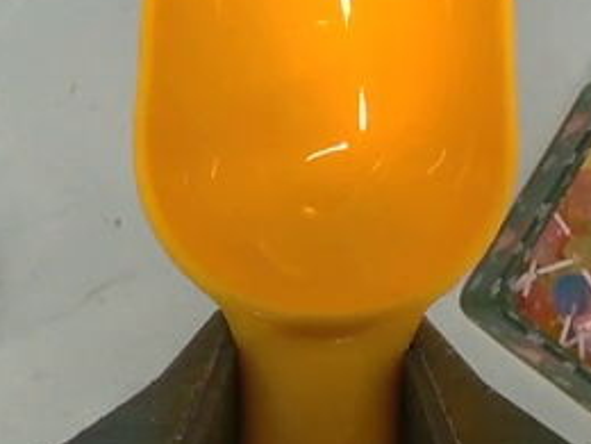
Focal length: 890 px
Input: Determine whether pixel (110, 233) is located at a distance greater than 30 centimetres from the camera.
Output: yes
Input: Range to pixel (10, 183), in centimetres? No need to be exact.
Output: 43 centimetres
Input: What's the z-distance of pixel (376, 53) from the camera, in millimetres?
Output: 125 millimetres
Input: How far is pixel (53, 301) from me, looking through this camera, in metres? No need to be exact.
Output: 0.43 metres
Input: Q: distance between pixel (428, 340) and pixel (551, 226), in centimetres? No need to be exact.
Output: 36 centimetres
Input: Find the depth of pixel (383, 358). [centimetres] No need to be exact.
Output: 13 centimetres
